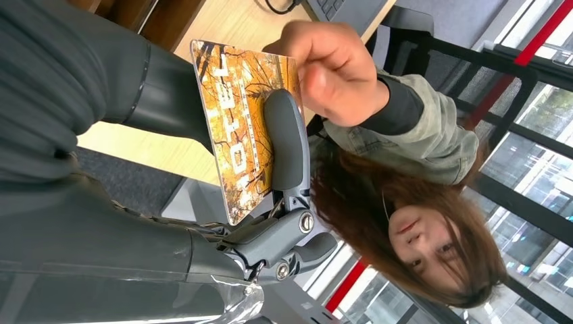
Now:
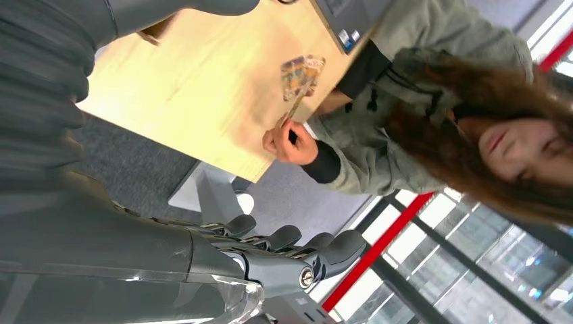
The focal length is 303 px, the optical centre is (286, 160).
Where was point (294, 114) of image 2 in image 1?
hidden
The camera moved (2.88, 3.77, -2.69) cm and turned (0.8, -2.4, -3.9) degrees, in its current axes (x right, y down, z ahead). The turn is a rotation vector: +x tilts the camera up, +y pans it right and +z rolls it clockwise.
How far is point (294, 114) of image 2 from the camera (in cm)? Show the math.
Match in image 1: hidden, so can't triangulate
Estimated depth ~ 73.3 cm
